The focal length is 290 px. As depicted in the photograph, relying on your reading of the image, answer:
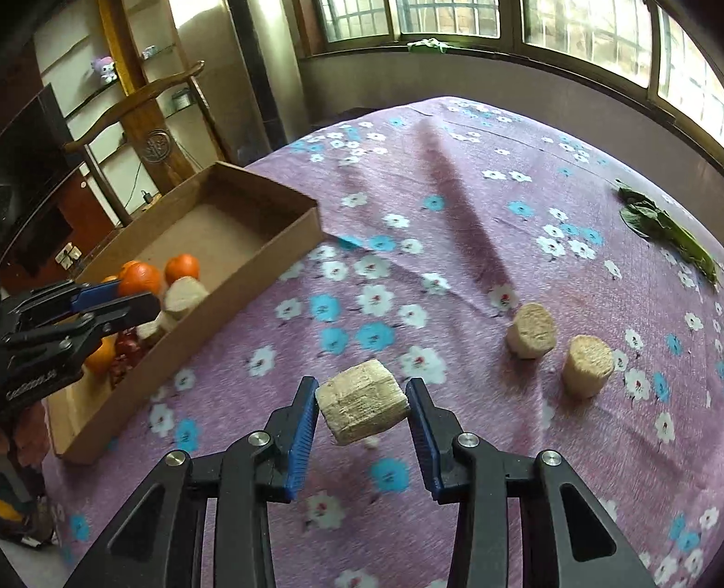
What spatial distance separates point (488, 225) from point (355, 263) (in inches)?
4.20

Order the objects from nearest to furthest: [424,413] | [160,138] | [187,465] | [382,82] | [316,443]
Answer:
[187,465], [424,413], [316,443], [160,138], [382,82]

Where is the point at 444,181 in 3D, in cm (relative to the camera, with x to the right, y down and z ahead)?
(8.1, -11.1, 25.7)

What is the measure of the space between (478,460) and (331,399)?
0.192ft

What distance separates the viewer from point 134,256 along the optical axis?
10.50 inches

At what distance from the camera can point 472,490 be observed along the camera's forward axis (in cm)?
5.4

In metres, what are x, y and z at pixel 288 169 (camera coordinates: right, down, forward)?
(-0.094, -0.163, 0.338)

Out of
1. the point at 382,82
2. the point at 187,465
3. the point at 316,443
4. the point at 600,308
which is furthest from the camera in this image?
the point at 382,82

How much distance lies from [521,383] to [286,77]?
6.381ft

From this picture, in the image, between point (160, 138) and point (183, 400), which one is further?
point (160, 138)

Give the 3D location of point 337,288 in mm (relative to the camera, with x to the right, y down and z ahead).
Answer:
(-17, -4, 203)

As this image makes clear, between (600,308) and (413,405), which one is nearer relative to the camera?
(413,405)

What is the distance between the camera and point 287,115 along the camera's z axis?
153.4cm

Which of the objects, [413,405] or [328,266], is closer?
[413,405]

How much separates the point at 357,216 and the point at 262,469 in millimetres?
223

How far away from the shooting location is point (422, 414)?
0.295ft

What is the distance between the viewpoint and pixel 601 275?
0.18 m

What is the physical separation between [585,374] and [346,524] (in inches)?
5.82

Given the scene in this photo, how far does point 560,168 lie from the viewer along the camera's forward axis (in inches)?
11.27

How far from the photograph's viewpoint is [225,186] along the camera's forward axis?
0.30m

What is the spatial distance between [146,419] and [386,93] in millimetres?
1653

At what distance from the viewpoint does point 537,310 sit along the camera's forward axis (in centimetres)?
14.1

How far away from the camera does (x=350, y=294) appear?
0.646 ft
